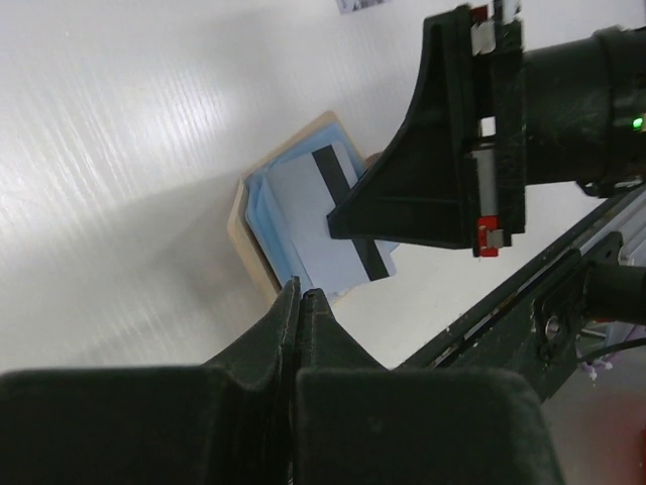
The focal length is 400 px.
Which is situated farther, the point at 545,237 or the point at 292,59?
the point at 545,237

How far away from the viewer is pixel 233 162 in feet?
0.736

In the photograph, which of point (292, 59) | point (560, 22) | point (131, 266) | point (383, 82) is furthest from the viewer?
point (560, 22)

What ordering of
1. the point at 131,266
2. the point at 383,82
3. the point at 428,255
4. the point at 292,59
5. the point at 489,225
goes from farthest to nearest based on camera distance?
1. the point at 428,255
2. the point at 383,82
3. the point at 292,59
4. the point at 131,266
5. the point at 489,225

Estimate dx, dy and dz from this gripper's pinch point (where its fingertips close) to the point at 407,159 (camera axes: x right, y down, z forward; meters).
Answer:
(0.045, -0.060, 0.037)

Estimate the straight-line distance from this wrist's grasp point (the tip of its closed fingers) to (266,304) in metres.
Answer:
0.094

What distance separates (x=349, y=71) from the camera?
10.43 inches

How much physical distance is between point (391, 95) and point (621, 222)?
0.424m

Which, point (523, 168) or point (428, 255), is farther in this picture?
point (428, 255)

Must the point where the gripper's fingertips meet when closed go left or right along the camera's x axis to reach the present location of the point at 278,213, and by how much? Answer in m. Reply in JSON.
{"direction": "left", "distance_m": 0.021}

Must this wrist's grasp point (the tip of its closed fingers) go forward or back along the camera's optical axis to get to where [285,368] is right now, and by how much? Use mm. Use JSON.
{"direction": "back", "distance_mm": 70}

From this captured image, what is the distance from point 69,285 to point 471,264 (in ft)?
0.977

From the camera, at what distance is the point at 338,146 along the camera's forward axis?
21.3 centimetres

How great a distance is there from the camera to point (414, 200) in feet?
0.634

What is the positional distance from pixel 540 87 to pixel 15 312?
237mm

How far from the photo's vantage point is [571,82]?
14.3 centimetres

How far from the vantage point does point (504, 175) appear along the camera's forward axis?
15.3cm

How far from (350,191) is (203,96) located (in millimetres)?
95

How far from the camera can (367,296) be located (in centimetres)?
28.3

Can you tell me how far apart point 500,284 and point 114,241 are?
328 millimetres

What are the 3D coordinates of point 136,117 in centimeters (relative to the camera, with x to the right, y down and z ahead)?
(-9.4, -6.5, 19.6)

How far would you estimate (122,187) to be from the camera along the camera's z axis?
194 mm

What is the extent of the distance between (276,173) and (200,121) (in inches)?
1.92

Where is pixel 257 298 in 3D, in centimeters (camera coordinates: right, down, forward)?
(-4.1, 3.1, 23.7)

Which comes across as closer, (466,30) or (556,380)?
(466,30)

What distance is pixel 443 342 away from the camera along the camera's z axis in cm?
33.7

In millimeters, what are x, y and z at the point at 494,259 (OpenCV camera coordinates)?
(156, 11, 365)
